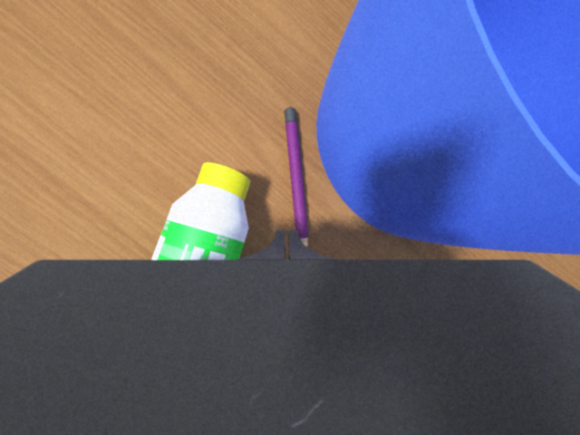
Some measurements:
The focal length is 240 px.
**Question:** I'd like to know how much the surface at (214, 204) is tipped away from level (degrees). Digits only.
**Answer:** 28

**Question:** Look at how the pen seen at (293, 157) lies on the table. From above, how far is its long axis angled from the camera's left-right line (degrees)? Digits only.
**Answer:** 84

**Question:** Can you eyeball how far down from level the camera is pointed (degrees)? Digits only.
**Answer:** 76

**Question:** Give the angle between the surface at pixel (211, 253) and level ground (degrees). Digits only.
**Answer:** 21

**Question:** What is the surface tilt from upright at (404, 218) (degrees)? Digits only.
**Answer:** 4

